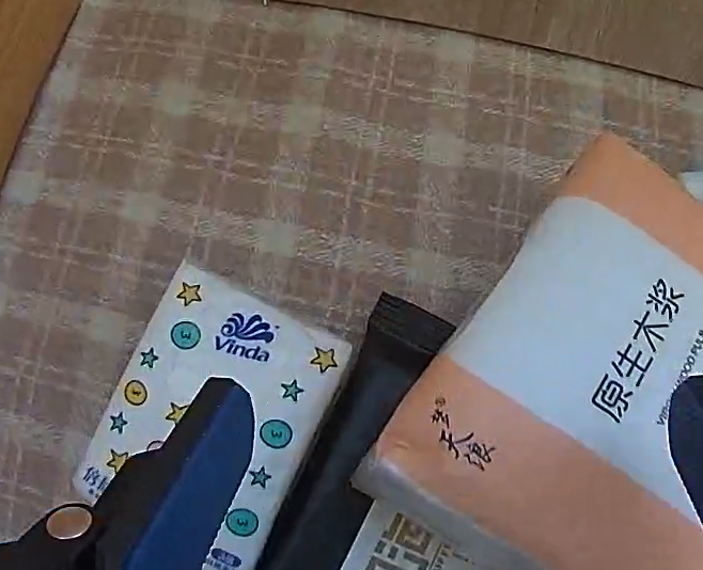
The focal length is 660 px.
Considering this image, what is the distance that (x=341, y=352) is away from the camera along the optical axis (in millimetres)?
206

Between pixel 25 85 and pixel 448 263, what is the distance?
0.159 meters

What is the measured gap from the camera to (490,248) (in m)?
0.217

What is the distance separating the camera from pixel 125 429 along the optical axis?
0.651 ft

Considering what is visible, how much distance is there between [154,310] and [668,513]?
0.542 feet

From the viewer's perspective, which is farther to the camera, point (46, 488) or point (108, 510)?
point (46, 488)

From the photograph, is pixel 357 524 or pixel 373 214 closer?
pixel 357 524

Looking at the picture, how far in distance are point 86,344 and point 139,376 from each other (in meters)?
0.024

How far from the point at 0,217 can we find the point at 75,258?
0.125 feet

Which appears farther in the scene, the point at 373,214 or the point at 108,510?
the point at 373,214

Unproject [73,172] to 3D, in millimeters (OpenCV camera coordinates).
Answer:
(-104, -38, 225)

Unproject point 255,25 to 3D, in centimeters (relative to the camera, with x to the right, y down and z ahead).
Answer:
(-4.0, -10.0, 24.2)

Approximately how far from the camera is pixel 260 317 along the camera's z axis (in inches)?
8.20

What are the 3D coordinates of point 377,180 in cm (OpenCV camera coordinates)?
(0.9, -3.6, 22.4)

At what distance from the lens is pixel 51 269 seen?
0.709 ft

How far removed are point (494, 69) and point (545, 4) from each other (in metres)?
0.032

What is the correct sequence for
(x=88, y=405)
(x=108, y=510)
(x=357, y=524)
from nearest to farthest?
(x=108, y=510), (x=357, y=524), (x=88, y=405)

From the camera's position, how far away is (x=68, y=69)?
0.237m

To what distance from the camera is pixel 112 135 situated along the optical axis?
229 millimetres

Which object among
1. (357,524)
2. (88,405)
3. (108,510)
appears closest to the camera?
(108,510)

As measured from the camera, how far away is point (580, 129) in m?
0.229

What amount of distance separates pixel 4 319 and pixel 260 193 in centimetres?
10.4

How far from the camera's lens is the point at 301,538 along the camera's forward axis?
0.173m
